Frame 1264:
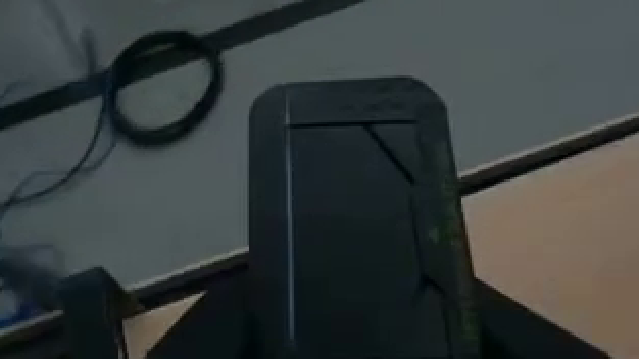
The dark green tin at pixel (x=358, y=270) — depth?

8.4 centimeters

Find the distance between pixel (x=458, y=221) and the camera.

8.8 centimeters

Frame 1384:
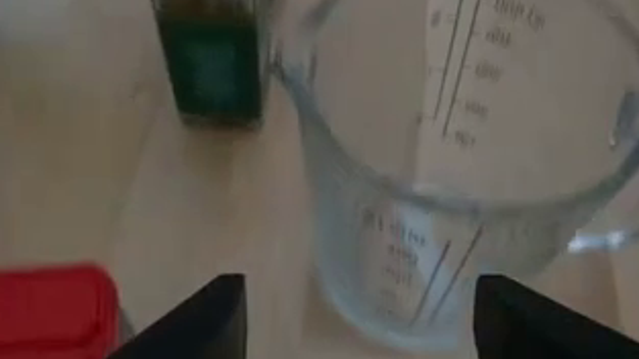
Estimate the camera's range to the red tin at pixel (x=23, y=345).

17.6 centimeters

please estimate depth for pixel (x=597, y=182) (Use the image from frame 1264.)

19.3 centimeters

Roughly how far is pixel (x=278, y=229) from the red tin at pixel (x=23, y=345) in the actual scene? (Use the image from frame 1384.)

13.5 centimeters

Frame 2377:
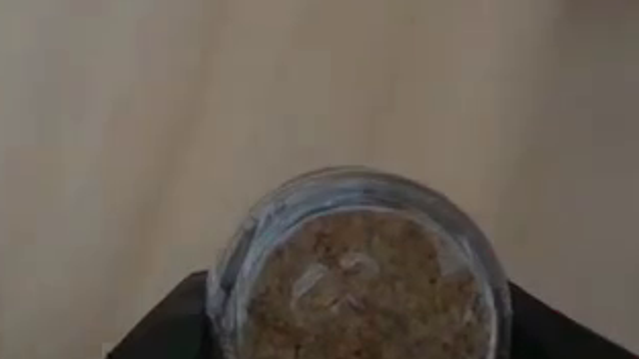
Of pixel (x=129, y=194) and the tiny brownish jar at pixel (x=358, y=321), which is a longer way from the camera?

pixel (x=129, y=194)

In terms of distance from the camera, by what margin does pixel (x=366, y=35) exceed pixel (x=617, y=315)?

6.3 centimeters

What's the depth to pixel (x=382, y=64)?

34.8 centimeters

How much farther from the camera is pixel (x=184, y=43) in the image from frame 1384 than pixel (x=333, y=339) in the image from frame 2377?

20.0 centimeters

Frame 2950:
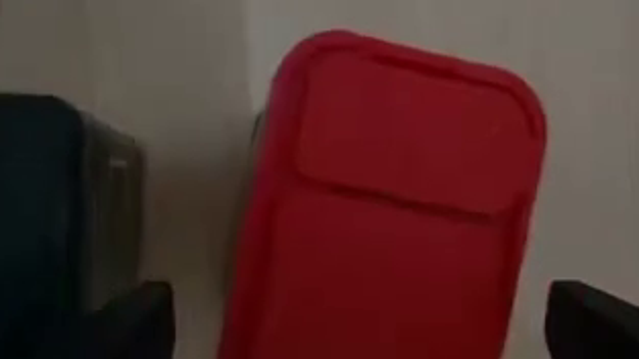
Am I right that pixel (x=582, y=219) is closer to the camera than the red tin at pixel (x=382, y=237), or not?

no

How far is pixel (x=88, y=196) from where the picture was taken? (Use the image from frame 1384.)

30.2 centimeters

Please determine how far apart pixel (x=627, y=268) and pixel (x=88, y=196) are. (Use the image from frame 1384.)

24.2 centimeters

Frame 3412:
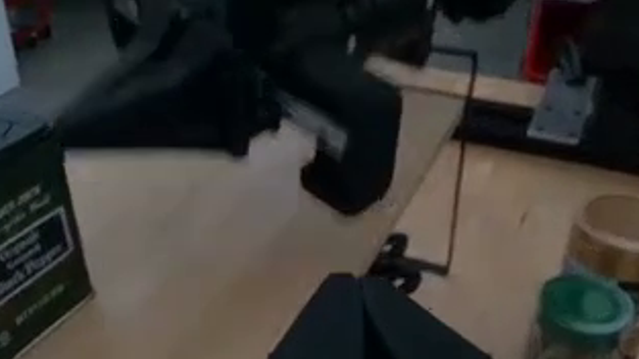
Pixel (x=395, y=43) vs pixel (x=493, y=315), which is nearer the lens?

pixel (x=395, y=43)

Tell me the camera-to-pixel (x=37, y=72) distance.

285.5 centimeters

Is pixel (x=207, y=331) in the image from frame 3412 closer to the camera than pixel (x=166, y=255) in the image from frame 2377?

no

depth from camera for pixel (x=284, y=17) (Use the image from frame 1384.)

37.1 centimeters

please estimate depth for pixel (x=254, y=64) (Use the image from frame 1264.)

147.6 centimeters

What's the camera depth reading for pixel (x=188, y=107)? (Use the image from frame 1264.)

142.5 centimeters

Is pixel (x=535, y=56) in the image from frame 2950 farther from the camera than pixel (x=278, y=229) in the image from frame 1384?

no

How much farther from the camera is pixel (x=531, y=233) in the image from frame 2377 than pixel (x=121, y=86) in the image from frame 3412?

4.5 centimeters

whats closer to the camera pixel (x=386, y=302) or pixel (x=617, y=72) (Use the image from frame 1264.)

pixel (x=386, y=302)

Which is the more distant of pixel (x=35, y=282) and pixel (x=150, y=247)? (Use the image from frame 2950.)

pixel (x=150, y=247)

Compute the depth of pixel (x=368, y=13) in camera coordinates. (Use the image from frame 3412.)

31.1 centimeters

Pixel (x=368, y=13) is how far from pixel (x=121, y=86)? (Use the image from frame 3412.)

12.0 centimeters

